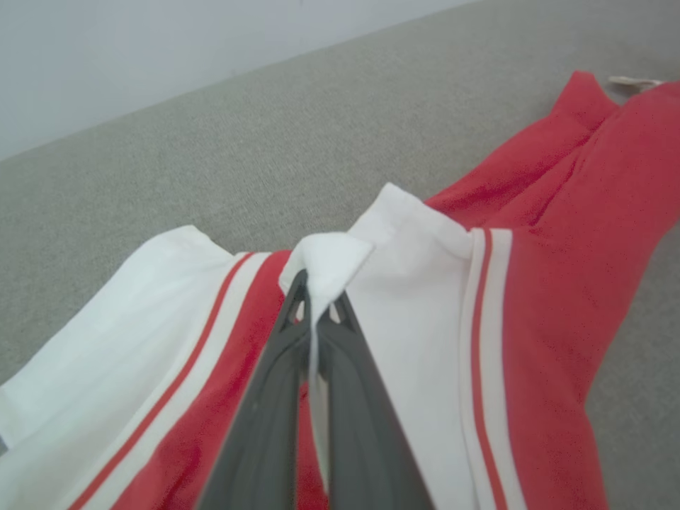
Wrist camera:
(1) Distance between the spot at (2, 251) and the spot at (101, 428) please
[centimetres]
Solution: Approximately 17.1 centimetres
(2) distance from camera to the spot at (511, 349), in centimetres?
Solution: Approximately 13.8 centimetres
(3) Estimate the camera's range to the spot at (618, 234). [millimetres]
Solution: Approximately 158 millimetres
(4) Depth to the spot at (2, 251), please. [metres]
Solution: Approximately 0.208 metres
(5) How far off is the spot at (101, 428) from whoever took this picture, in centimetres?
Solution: Approximately 12.6 centimetres
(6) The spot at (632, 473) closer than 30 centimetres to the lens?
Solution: Yes
